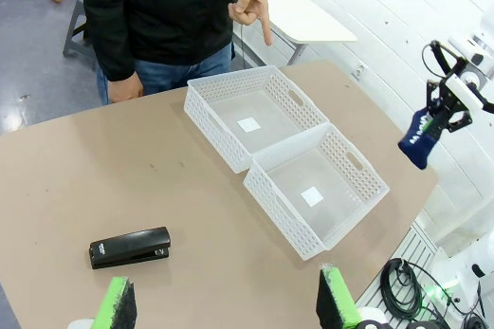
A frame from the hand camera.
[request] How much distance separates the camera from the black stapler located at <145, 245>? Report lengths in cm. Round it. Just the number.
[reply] 47
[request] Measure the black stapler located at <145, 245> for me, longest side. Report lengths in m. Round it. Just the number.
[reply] 0.12
